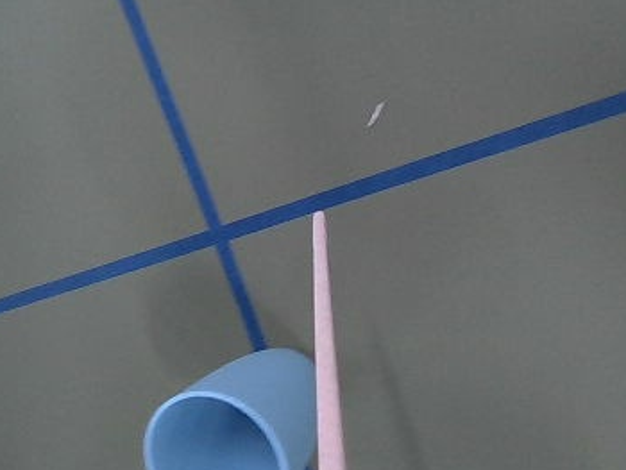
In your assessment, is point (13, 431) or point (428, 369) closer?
point (428, 369)

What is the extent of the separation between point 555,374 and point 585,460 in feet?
0.166

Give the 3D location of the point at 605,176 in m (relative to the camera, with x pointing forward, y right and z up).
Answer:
(0.425, 0.148, 0.030)

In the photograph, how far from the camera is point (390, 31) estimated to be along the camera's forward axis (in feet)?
1.464

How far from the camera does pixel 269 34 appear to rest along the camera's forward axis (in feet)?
1.542

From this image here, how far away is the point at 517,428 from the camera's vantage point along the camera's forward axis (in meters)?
0.469

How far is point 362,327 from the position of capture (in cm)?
48.9

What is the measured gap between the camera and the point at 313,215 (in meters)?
0.482

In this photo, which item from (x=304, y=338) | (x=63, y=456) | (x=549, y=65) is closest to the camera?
(x=549, y=65)

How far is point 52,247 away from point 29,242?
0.019 meters

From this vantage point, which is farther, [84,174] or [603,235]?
[84,174]

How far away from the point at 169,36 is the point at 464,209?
0.202 m

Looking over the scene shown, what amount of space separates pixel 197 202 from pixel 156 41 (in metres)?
0.101

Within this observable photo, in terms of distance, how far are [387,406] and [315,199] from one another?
130 mm

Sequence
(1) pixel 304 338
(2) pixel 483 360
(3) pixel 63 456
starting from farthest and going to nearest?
1. (3) pixel 63 456
2. (1) pixel 304 338
3. (2) pixel 483 360

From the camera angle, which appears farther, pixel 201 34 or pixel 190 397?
pixel 201 34

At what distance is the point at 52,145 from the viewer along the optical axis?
53.7cm

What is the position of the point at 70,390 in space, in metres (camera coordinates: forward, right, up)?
(0.574, -0.170, -0.109)

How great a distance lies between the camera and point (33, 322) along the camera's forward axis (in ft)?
1.880

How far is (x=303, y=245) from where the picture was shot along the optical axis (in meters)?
0.491

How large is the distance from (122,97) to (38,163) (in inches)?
3.21

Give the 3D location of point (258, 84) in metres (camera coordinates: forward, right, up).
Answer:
(0.479, -0.032, 0.087)

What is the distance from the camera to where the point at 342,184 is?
0.474m
